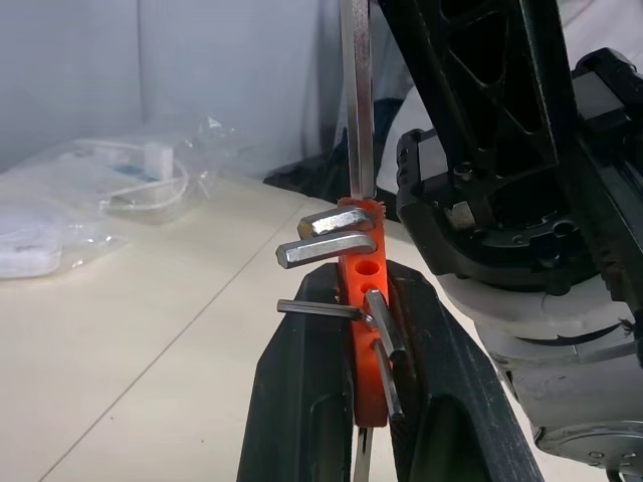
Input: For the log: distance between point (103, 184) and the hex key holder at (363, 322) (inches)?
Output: 21.1 in
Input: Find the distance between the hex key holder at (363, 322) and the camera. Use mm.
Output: 72 mm
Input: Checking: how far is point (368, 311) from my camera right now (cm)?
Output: 7.3 cm
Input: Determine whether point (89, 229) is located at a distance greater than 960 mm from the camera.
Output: no
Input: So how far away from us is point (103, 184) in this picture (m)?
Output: 0.514 m
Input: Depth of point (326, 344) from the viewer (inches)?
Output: 2.6 in
